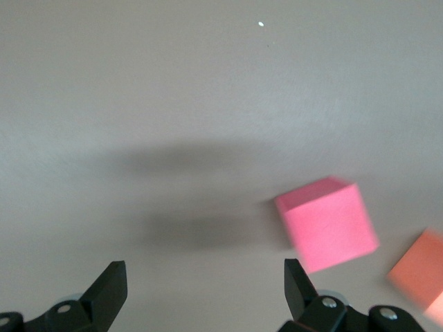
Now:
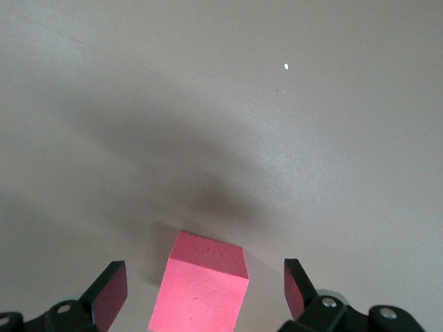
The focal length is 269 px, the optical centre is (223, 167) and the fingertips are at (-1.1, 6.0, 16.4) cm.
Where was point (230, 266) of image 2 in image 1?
[332, 188]
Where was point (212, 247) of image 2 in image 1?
[307, 189]
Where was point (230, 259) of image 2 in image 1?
[327, 186]
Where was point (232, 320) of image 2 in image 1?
[365, 221]
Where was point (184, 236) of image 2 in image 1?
[283, 196]
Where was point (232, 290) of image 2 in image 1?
[348, 201]
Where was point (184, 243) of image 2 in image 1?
[287, 199]
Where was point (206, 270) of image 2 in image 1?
[318, 200]
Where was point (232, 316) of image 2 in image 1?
[362, 219]
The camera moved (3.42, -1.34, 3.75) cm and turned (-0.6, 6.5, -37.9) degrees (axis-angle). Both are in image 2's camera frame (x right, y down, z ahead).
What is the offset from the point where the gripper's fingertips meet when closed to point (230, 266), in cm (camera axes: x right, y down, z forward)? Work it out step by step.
Same point in image 1: (332, 188)
Lens distortion: small
Without the rotation = (332, 188) rotated by (0.6, -6.5, 37.9) degrees = (267, 236)
Disparity in x = 267 - 230 = 37 px
Pixels from centre = 267 - 223 = 44 px
Depth = (focal length · move right - pixels from centre · move ahead) / disparity = (269 · 3.42 - 44 · 3.75) / 37 = (919.98 - 165) / 37 = 754.98 / 37 = 20.4 cm
Right of the camera = (x - centre x) · depth / focal length = (230 - 223) · 20.4 / 269 = 0.5 cm
Down from the camera = (y - centre y) · depth / focal length = (266 - 167) · 20.4 / 269 = 7.5 cm
From the fingertips = (right, down, depth) - fingertips = (0.5, 7.5, 20.4) - (-1.1, 6.0, 16.4) = (1.6, 1.5, 4.0) cm
Between the fingers? no
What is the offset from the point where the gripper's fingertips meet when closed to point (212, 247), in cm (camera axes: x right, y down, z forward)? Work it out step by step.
Same point in image 1: (307, 189)
Lens distortion: small
Without the rotation = (307, 189) rotated by (0.6, -6.5, 37.9) degrees = (247, 222)
Disparity in x = 247 - 212 = 35 px
Pixels from centre = 247 - 223 = 24 px
Depth = (focal length · move right - pixels from centre · move ahead) / disparity = (269 · 3.42 - 24 · 3.75) / 35 = (919.98 - 90) / 35 = 829.98 / 35 = 23.7 cm
Right of the camera = (x - centre x) · depth / focal length = (212 - 223) · 23.7 / 269 = -1.0 cm
Down from the camera = (y - centre y) · depth / focal length = (247 - 167) · 23.7 / 269 = 7.0 cm
From the fingertips = (right, down, depth) - fingertips = (-1.0, 7.0, 23.7) - (-1.1, 6.0, 16.4) = (0.1, 1.0, 7.3) cm
Between the fingers? no
